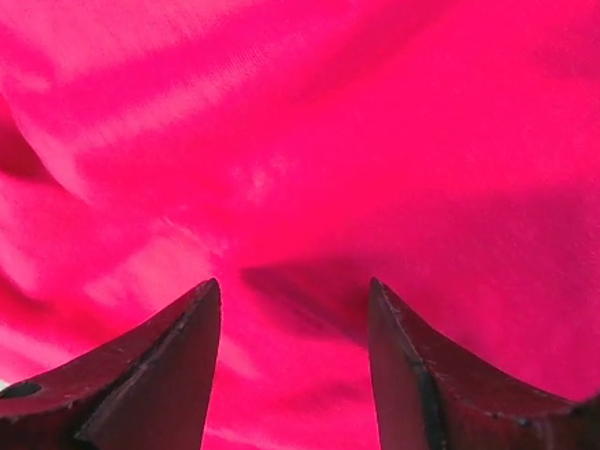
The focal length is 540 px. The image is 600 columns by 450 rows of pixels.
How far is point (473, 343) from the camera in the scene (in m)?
0.151

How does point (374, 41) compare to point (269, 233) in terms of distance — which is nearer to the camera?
point (374, 41)

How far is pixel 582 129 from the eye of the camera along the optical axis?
12.7cm

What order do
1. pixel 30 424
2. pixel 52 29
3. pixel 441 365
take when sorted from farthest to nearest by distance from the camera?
pixel 52 29, pixel 441 365, pixel 30 424

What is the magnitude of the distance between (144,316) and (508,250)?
11.2 centimetres

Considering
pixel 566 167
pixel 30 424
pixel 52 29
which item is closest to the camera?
pixel 30 424

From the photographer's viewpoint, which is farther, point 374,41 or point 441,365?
point 374,41

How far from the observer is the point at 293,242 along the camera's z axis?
151 mm

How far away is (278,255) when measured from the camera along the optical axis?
0.154 meters

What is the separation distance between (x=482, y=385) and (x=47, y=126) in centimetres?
13.3

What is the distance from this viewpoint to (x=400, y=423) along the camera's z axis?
91mm

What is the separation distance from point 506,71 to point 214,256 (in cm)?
9.3

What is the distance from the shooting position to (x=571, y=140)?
12.8 centimetres

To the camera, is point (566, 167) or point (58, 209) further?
point (58, 209)

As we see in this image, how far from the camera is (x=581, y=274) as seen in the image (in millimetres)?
137

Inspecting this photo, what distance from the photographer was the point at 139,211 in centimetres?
16.1

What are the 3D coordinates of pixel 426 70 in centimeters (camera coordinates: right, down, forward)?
(3.1, -3.8, 13.2)

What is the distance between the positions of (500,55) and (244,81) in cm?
6.3

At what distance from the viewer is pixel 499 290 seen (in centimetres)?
14.4

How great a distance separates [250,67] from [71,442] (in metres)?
0.100

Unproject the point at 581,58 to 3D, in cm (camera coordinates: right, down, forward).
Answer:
(6.5, -3.9, 12.3)

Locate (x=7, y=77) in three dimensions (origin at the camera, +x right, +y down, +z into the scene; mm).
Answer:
(-84, -42, 155)

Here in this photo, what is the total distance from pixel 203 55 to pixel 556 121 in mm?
90
